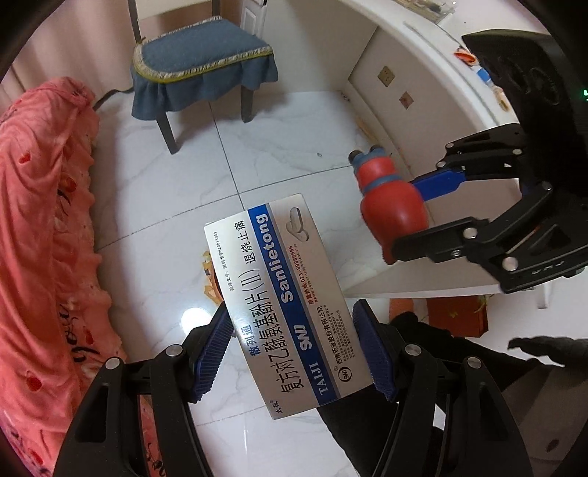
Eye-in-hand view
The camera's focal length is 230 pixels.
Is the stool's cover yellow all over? No, it's mostly blue-grey.
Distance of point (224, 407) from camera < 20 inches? No.
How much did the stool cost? I can't tell the stool's price from a photo.
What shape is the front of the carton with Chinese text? Rectangular.
